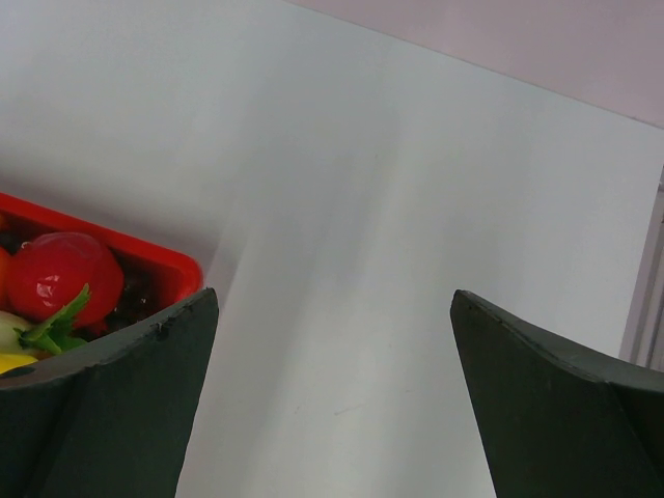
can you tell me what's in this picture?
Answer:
two dark gripper fingers are open over a plain white-grey surface, with a red bin of colorful fruit- or veggie-like items at the left edge.
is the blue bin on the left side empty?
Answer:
the bin on the left is actually red, and it has things in it, including a round red item.
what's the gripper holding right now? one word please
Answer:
nothing
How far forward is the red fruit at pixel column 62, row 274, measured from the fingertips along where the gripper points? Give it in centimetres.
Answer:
9.3 centimetres
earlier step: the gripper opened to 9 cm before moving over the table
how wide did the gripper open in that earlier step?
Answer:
9 cm
